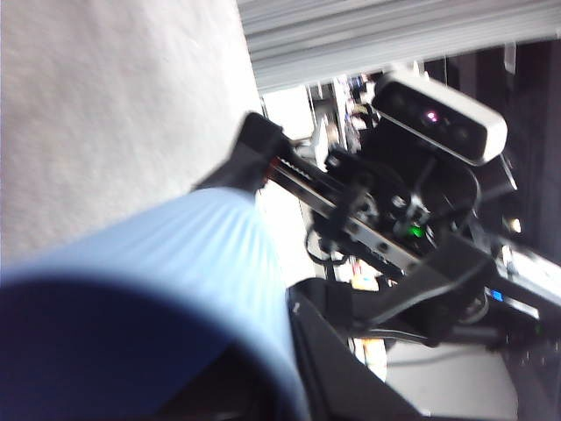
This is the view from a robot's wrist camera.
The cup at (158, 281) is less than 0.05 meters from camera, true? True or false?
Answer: false
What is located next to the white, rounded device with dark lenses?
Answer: A black robotic arm.
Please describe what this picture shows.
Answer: A blurry, light blue, rounded object resembling a cup fills the foreground near a grey surface, with a black robotic arm carrying a white sensor-like device and a cluttered room behind it.
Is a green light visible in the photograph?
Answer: Yes, it is.
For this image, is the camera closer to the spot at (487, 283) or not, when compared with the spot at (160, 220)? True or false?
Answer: false
